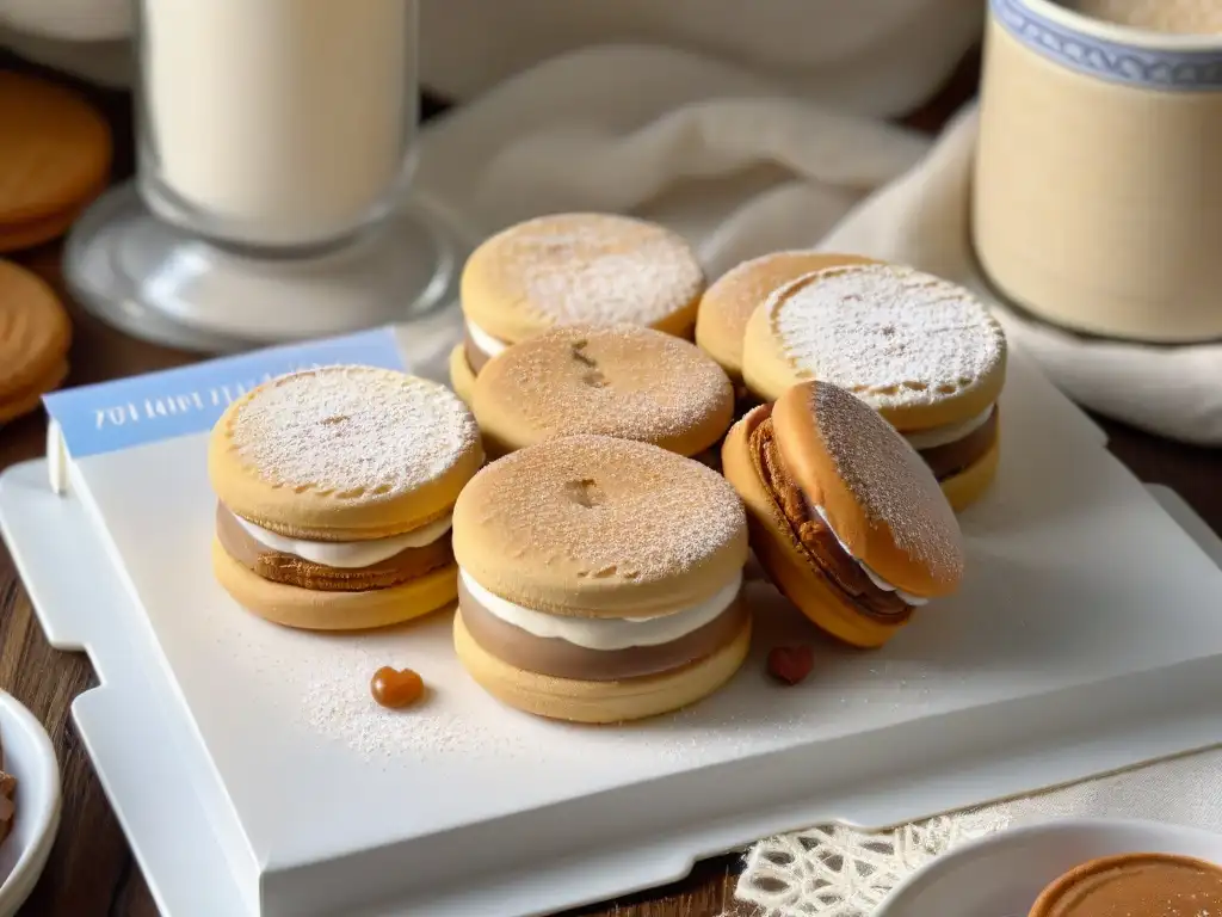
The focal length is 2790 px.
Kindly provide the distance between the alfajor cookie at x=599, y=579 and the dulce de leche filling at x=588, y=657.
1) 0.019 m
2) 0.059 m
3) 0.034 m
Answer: 1
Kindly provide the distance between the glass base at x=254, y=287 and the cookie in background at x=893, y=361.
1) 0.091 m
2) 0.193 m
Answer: 2
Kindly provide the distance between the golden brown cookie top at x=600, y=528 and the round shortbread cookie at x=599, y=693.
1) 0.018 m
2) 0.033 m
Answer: 2
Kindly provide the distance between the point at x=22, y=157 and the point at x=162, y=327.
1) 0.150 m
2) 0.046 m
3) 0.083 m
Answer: 3
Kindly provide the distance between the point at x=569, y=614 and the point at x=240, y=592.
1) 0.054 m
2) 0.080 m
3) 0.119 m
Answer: 2
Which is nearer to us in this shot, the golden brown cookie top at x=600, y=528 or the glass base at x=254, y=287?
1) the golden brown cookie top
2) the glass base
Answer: 1
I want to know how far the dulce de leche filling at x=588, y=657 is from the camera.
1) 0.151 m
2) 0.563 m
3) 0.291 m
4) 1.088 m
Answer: 2
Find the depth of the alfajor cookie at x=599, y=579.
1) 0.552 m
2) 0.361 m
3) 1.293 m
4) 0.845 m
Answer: 1
